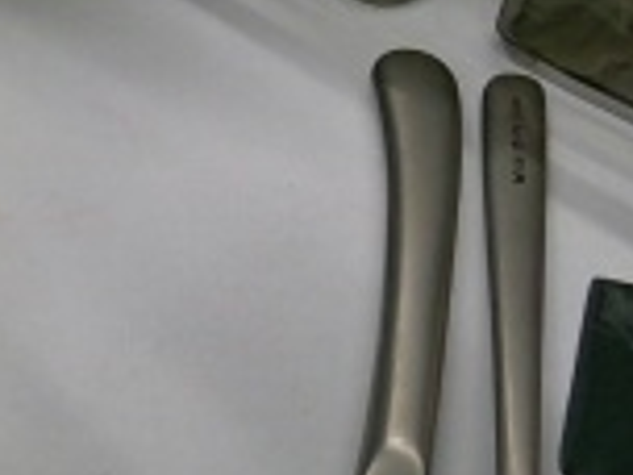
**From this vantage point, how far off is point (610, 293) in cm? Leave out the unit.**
9.7

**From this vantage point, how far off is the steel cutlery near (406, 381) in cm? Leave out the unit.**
15.8

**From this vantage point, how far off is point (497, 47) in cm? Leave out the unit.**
22.7

